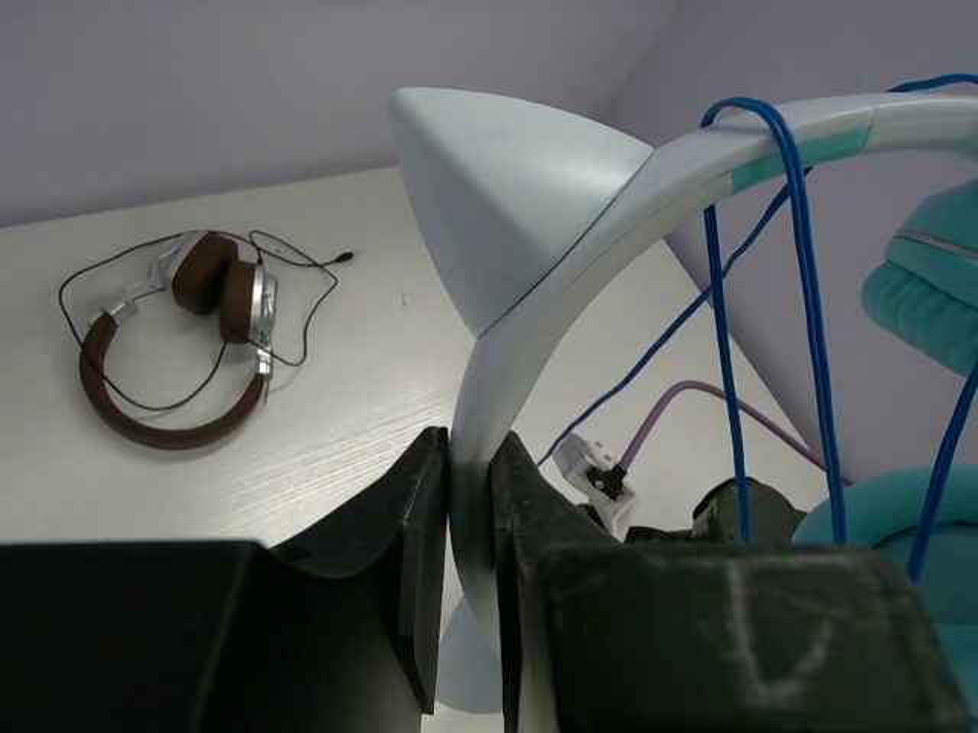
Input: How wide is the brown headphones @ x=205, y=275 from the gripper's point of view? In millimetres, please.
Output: 184 millimetres
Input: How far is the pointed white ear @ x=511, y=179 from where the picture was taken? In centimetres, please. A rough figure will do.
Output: 10 centimetres
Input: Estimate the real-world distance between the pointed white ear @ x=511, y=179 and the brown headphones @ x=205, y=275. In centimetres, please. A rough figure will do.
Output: 50 centimetres
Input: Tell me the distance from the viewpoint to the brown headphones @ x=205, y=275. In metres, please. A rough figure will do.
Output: 0.53 metres
